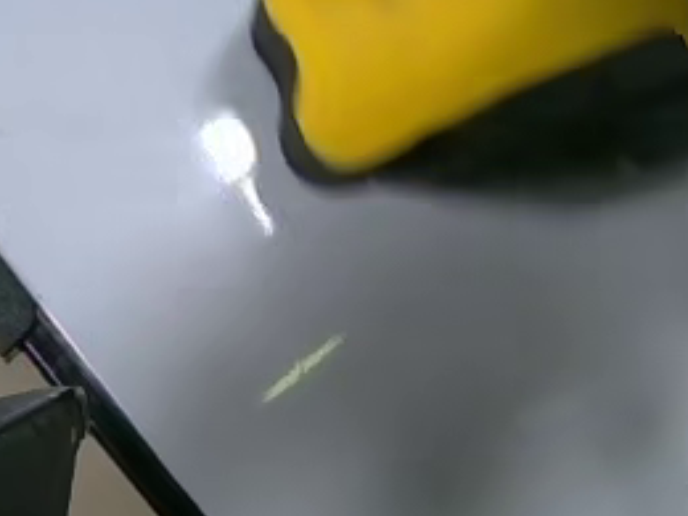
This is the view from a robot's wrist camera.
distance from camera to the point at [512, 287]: 16.1 centimetres.
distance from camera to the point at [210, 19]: 16.0 centimetres.
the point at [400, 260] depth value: 15.9 centimetres.
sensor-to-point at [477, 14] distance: 15.2 centimetres.
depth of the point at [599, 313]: 16.3 centimetres.
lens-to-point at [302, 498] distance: 14.6 centimetres.
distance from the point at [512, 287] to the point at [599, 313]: 1.5 centimetres.
